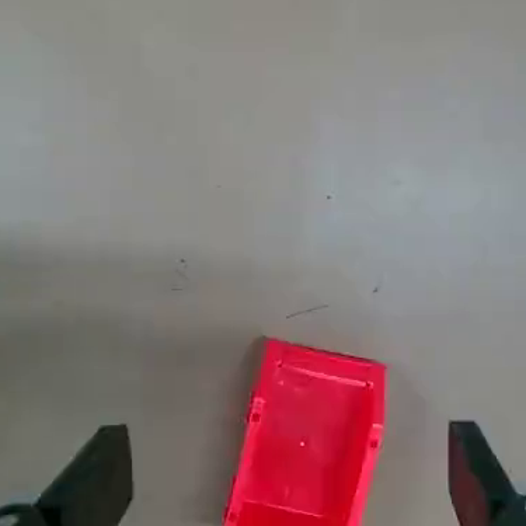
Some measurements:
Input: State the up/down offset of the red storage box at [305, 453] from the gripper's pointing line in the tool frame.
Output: down 199mm
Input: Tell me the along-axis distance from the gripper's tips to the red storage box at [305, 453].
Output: 351mm
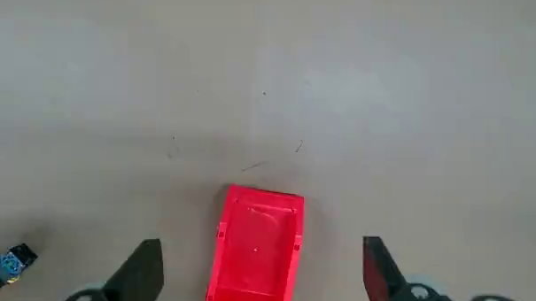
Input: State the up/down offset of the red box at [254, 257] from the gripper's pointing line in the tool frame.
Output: down 199mm
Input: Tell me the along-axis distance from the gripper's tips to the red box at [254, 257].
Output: 351mm
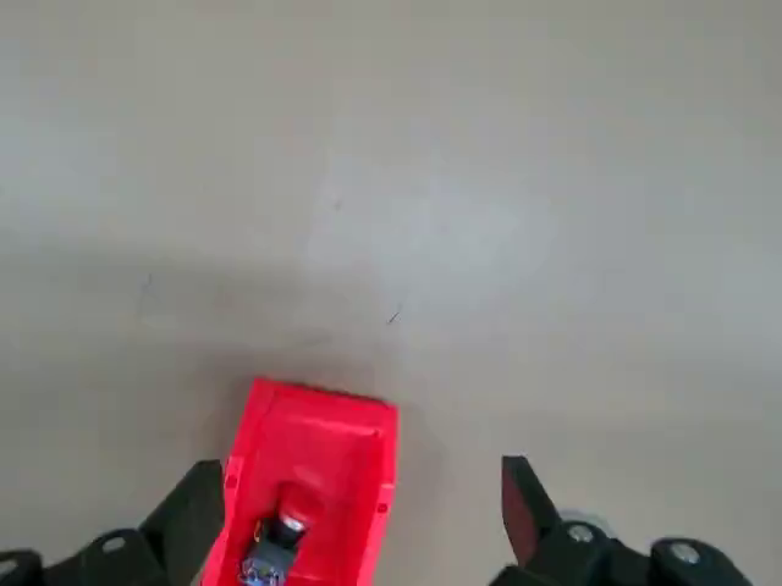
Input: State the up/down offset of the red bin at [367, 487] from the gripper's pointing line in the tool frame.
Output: down 113mm
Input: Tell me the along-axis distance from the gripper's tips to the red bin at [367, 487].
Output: 187mm
